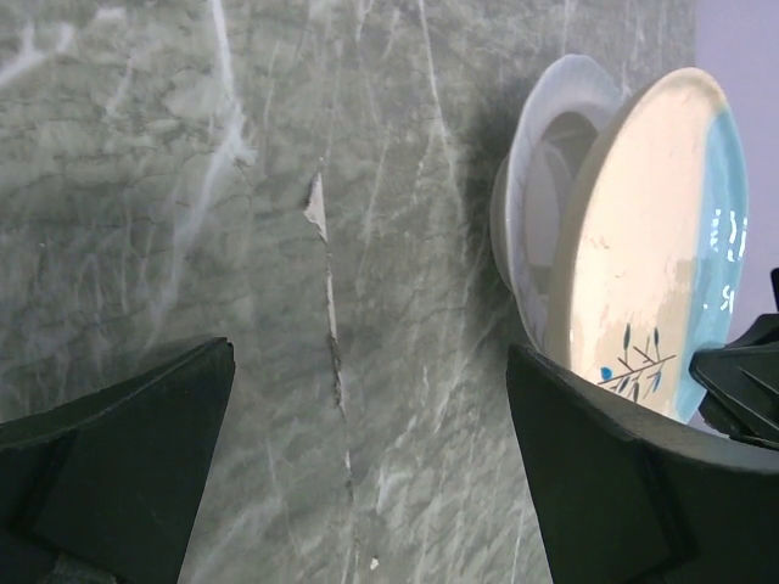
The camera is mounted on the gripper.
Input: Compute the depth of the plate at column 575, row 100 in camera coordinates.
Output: Maybe 26.5 cm.
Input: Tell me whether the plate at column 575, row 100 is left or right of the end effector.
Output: Looks like right.
